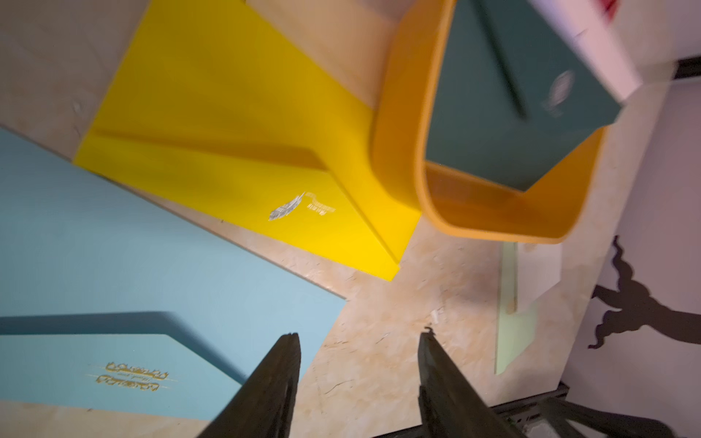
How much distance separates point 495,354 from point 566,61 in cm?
36.6

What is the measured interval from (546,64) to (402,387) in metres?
0.309

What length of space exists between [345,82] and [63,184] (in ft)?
0.526

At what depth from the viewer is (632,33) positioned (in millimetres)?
387

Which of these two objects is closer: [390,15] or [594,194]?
[390,15]

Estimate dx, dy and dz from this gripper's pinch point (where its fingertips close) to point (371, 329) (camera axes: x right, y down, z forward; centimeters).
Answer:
(1.7, 5.6, 13.7)

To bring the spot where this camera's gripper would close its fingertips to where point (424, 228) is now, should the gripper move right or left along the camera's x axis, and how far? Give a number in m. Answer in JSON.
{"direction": "right", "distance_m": 0.070}

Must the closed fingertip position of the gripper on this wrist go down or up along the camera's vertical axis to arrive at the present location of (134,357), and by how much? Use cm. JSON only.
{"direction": "down", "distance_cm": 3.0}

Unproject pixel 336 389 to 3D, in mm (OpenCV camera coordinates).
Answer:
(-15, 155, 226)

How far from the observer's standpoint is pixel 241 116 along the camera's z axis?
144 millimetres

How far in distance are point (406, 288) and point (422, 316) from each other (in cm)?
4.5

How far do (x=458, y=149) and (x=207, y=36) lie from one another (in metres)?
0.190

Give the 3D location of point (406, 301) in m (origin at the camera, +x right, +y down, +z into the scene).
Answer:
(0.054, 0.086, 0.248)

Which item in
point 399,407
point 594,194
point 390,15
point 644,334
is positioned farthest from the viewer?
point 644,334

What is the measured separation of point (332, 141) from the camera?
0.175 meters

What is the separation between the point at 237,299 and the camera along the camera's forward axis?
0.543ft

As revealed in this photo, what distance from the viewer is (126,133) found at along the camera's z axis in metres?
0.121

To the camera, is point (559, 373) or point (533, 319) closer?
point (533, 319)

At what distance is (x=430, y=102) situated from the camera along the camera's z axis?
0.416 feet

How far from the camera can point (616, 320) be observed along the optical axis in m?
0.555

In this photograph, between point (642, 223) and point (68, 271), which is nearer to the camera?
point (68, 271)

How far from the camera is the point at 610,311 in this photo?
0.565 m

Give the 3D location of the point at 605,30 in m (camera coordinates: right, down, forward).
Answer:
(0.178, -0.118, 0.172)

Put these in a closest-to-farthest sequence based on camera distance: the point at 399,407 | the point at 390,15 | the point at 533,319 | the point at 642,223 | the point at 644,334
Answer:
the point at 390,15
the point at 399,407
the point at 533,319
the point at 644,334
the point at 642,223

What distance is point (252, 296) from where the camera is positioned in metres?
0.170

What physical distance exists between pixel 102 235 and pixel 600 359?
2.873 ft

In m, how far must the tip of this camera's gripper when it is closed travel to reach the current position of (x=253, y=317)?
0.108
